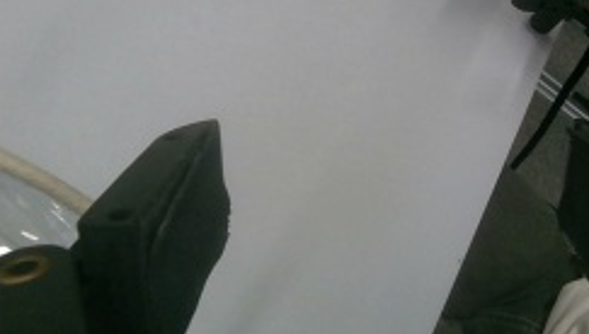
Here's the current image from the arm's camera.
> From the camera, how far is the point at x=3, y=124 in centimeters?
Roughly 30.9 cm.
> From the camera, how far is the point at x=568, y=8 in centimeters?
Roughly 36.6 cm.
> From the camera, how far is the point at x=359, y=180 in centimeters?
Roughly 37.0 cm.
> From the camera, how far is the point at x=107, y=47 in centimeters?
Roughly 34.3 cm.
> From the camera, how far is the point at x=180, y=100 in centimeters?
Roughly 34.7 cm.
